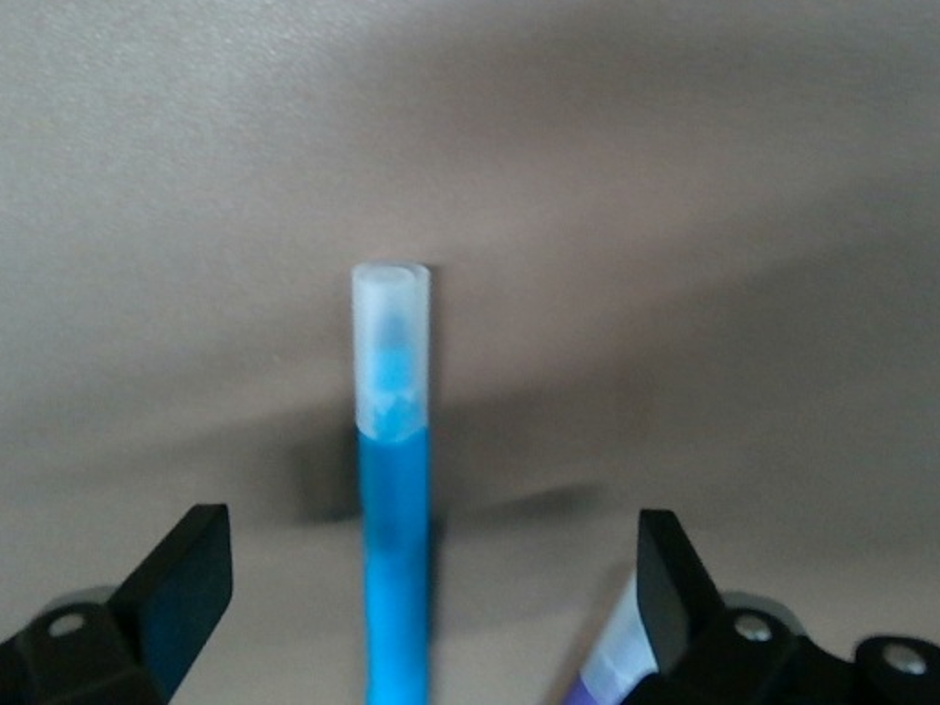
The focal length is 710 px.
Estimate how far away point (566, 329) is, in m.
0.151
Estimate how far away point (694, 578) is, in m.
0.120
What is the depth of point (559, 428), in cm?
15.8
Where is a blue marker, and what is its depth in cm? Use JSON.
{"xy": [393, 293], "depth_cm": 14.3}
